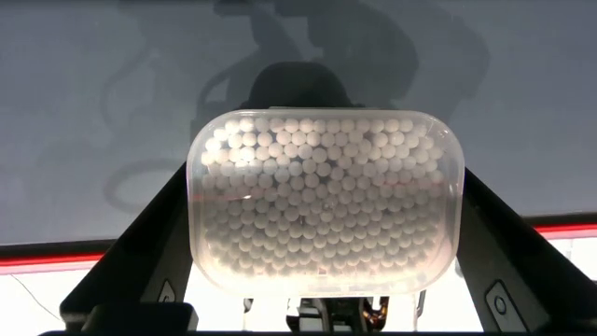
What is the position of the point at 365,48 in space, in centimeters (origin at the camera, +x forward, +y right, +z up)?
(18.0, 4.0, 7.4)

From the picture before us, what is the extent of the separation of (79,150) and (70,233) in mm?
50

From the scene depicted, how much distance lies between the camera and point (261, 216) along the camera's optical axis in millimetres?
106

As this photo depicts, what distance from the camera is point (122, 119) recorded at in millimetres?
177

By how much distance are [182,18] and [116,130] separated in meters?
0.07

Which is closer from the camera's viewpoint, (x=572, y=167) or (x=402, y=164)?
(x=402, y=164)

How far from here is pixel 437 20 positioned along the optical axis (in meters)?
0.18

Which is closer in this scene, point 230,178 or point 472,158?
point 230,178

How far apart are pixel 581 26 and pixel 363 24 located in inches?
5.30

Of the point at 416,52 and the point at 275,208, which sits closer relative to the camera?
the point at 275,208

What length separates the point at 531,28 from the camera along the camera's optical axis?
185mm

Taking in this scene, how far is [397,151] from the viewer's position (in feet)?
0.35

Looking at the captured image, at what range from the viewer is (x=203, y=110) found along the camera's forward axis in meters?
0.18

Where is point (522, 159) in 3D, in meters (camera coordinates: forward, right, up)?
(0.191, 0.141, 0.009)

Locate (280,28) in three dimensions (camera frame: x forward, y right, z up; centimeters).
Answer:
(17.6, -1.0, 8.4)

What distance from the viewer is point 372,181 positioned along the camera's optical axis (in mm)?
107

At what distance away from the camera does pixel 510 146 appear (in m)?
0.19

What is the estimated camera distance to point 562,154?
19.2 centimetres

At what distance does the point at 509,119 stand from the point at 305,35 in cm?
13.6

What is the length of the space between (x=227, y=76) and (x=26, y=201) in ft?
0.45

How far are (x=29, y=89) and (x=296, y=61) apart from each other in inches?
6.01
